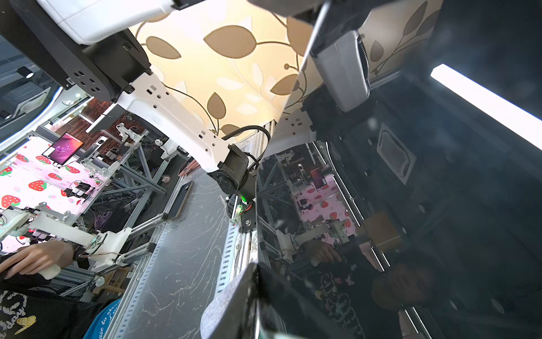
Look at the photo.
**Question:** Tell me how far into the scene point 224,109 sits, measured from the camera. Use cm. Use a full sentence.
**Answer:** Along the camera's viewing axis, point 224,109 is 70.6 centimetres out.

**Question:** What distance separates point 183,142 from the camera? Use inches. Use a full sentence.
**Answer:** From the lens, point 183,142 is about 14.7 inches away.

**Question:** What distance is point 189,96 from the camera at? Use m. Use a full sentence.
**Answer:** From the lens, point 189,96 is about 0.679 metres away.

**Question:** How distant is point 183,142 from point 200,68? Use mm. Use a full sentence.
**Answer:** Point 200,68 and point 183,142 are 354 millimetres apart.

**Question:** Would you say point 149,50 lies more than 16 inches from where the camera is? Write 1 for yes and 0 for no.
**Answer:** 1

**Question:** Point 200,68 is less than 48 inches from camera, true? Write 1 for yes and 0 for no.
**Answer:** 1

